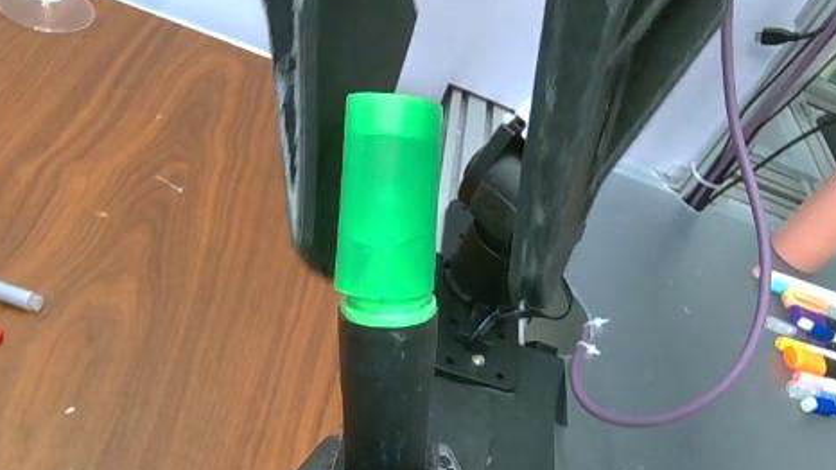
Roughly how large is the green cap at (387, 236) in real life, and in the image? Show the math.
Actual size ≈ 3.5 cm
Edges: (384, 327), (392, 94)
Size in the image = sqrt((392 - 384)^2 + (327 - 94)^2) = 233 px
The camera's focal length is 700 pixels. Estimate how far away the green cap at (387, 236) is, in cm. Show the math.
Depth = focal length * actual size / size in the image = 700 * 3.5 / 233 = 10.5 cm
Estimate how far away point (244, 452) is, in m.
0.427
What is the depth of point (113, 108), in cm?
57.4
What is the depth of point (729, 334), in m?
0.666
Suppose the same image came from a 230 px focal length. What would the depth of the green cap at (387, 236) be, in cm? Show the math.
Depth = focal length * actual size / size in the image = 230 * 3.5 / 233 = 3.5 cm
